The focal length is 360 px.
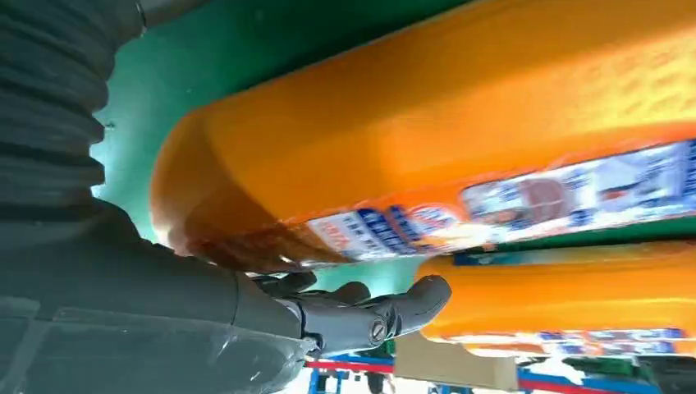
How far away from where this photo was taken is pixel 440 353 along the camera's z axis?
2.505 feet

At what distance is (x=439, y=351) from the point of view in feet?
2.51

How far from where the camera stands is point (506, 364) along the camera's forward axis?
721mm

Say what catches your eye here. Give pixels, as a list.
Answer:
- orange bottle (427,140)
